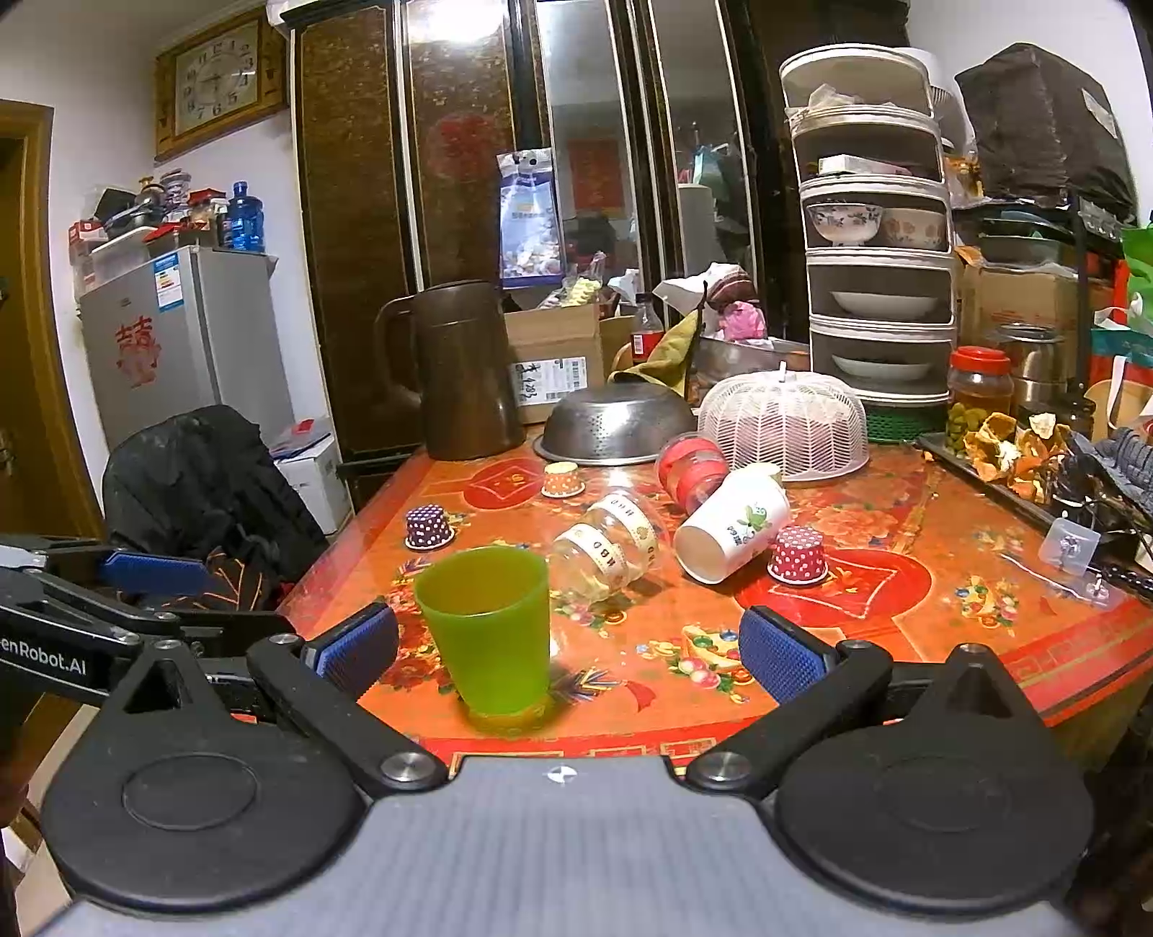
width of the cup in scene (millimetres) = 62
